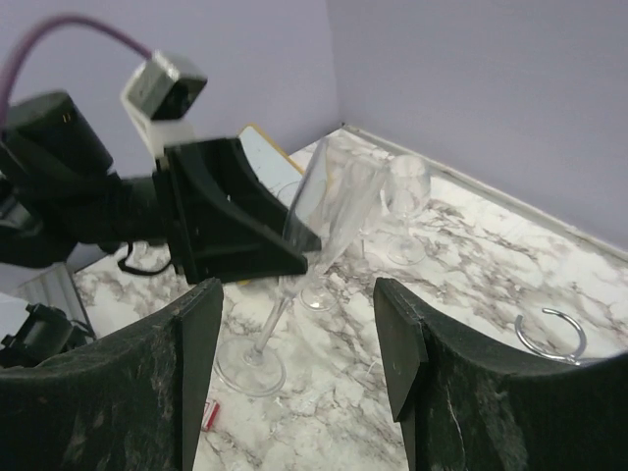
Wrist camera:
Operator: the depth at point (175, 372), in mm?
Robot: I'd say 95 millimetres.
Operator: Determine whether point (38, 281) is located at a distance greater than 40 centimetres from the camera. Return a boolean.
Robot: true
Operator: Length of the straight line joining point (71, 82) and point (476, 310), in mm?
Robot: Around 750 millimetres, point to point.
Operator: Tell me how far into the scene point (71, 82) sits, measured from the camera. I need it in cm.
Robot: It's about 64.1 centimetres away.
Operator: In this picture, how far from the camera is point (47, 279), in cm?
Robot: 75.7 centimetres or so.
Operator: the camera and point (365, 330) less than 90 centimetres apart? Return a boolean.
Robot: true
